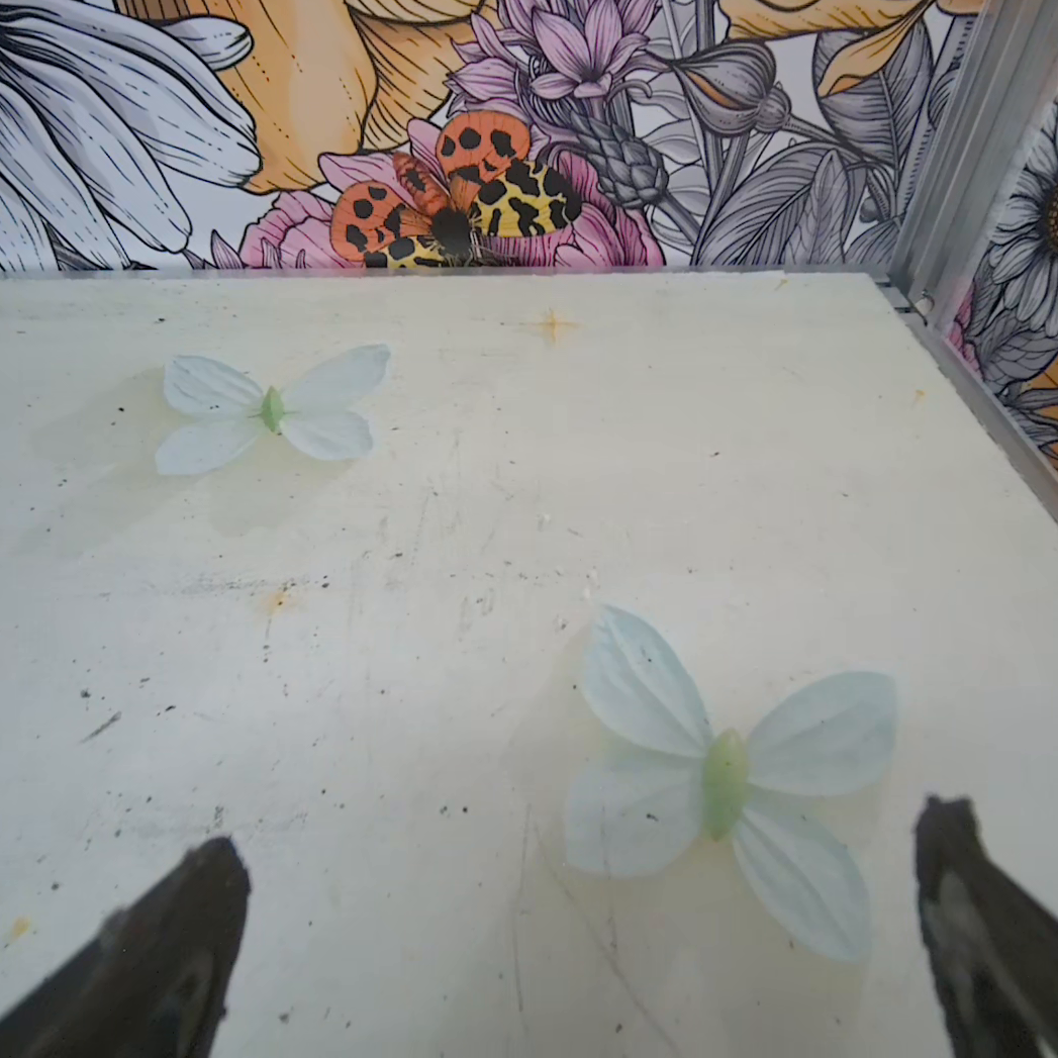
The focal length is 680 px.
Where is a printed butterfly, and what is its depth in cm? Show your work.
Position in the image: (469, 201)
Edge pixels: (365, 263), (530, 160)
Size in the image = sqrt((530 - 365)^2 + (263 - 160)^2) = 195 px
Actual size: about 12.0 cm
Distance from the camera = focal length * actual size / size in the image = 680 * 12.0 / 195 = 41.8 cm
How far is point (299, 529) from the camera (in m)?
0.261
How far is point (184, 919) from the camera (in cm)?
7.7
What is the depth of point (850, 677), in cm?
22.9
